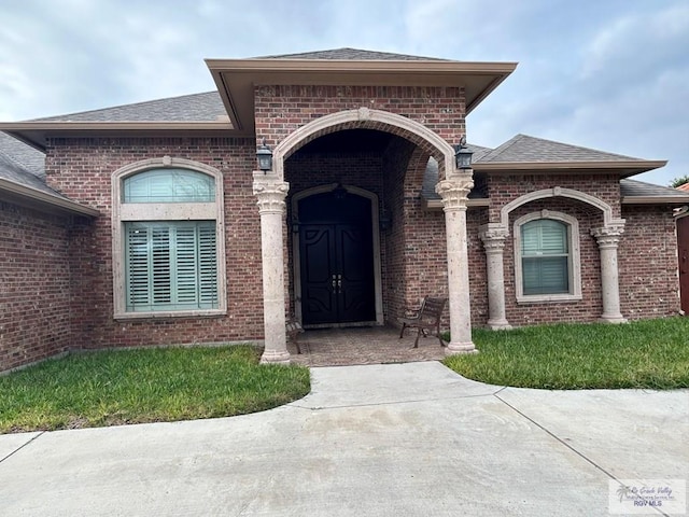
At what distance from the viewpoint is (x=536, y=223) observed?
8.30 meters

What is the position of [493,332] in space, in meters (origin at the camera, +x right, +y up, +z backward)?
(2.72, -1.34, -7.34)

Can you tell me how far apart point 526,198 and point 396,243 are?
2656mm

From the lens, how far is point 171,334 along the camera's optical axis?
704 cm

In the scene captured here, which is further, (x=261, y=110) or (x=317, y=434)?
(x=261, y=110)

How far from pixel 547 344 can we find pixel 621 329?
2121mm

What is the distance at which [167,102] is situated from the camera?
840 centimetres

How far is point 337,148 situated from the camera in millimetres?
8711

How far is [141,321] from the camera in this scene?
6.99m

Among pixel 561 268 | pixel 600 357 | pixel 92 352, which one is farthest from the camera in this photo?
pixel 561 268

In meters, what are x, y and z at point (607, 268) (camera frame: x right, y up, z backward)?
(5.25, -0.20, -8.04)

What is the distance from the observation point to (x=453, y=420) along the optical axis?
3557 millimetres

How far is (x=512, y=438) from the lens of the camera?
10.4 ft

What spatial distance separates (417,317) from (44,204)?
622 cm

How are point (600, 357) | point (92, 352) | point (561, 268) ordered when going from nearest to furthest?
point (600, 357) < point (92, 352) < point (561, 268)

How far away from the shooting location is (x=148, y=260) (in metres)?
7.08

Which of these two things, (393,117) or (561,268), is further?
(561,268)

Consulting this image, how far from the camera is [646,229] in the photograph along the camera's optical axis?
332 inches

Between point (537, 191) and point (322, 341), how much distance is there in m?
5.08

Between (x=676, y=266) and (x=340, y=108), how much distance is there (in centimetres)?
786

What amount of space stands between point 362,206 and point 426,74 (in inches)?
162

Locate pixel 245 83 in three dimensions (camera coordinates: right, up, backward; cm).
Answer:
(-135, 240, -554)

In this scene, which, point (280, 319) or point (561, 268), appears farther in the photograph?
point (561, 268)
